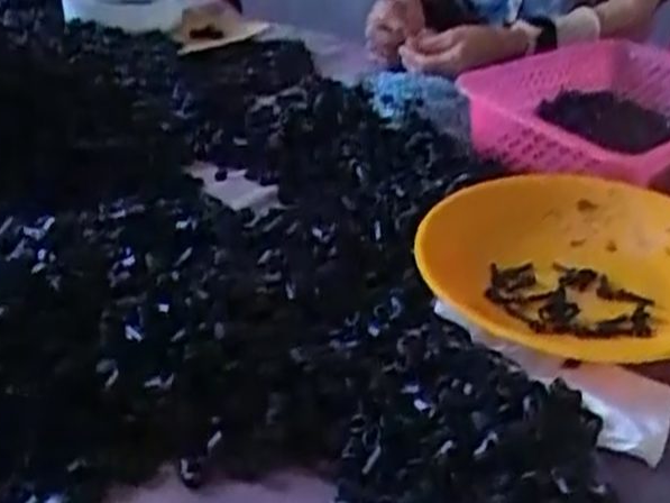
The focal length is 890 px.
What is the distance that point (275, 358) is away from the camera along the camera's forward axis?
0.563 meters

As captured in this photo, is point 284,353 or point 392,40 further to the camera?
point 392,40

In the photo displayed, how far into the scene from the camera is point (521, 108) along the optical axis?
920mm

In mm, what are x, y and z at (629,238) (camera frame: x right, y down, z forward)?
(247, -11, 738)

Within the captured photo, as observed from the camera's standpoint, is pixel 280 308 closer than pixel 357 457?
No

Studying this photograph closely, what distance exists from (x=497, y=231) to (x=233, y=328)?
0.251m

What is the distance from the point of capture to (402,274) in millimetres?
686

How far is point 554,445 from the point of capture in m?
0.511

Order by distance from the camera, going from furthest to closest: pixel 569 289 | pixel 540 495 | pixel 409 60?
1. pixel 409 60
2. pixel 569 289
3. pixel 540 495

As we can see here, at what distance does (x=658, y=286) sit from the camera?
2.216 feet

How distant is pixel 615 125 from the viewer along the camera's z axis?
0.810 m

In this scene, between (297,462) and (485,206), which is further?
(485,206)

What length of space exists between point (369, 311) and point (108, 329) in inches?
6.86

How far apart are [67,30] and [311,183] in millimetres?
450

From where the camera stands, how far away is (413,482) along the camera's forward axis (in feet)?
1.591

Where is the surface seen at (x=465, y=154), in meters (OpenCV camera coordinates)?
(0.126, -0.094, 0.859)

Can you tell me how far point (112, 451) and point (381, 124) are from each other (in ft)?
1.461

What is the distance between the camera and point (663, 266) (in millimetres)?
694

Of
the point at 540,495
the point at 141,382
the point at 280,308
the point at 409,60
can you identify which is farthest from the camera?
the point at 409,60

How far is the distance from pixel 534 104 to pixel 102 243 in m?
0.496

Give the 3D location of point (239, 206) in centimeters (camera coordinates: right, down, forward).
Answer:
(-8.4, -4.0, 78.9)

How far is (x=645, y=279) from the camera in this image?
0.687m

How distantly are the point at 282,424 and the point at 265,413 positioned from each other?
0.012 m
